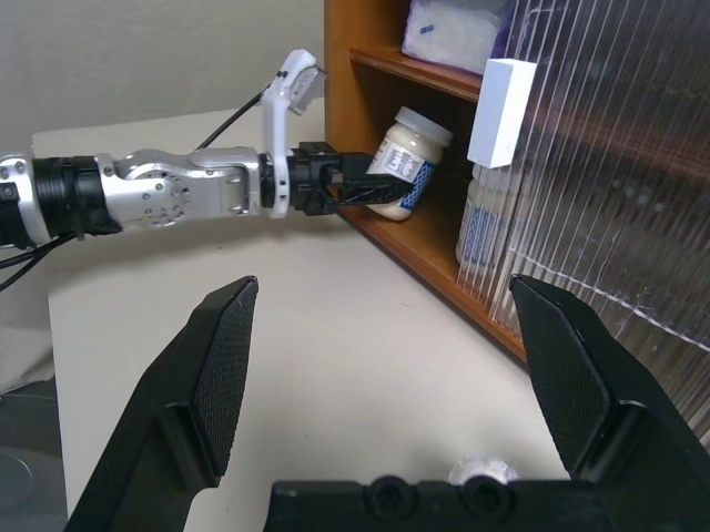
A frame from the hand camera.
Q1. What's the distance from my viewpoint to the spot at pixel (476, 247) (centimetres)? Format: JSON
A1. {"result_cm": 30.8}

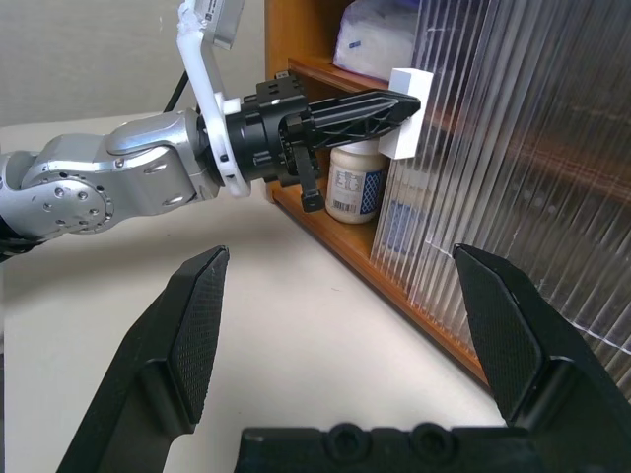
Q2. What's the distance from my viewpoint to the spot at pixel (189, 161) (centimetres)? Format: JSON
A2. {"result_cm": 22.2}

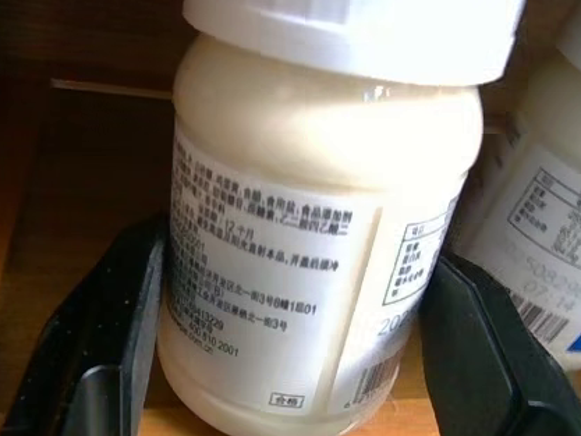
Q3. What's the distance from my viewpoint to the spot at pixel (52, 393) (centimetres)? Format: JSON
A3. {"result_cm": 6.5}

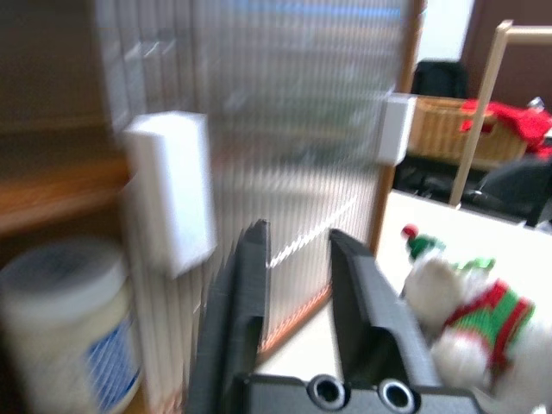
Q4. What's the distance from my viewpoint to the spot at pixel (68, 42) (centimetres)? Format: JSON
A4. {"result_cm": 11.3}

